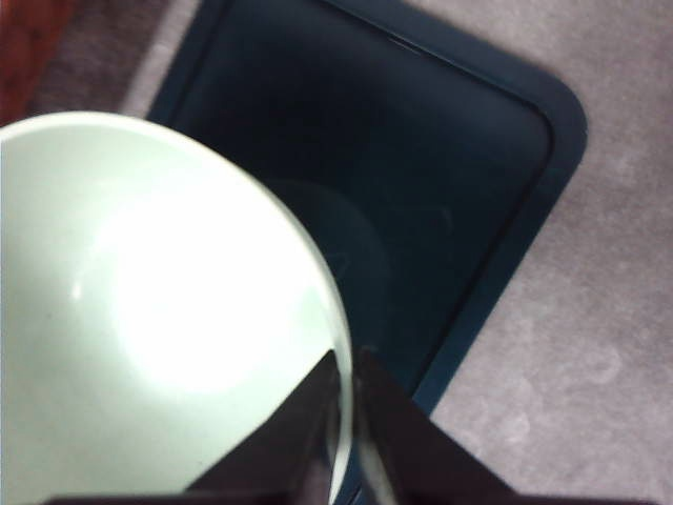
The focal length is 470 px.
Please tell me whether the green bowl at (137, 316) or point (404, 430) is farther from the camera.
The green bowl at (137, 316).
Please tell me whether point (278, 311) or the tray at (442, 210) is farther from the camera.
The tray at (442, 210).
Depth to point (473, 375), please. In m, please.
About 0.192 meters.
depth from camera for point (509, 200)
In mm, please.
About 182 millimeters.
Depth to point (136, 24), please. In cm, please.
About 20.1 centimeters.
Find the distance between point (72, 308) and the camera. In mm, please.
About 161 millimeters.
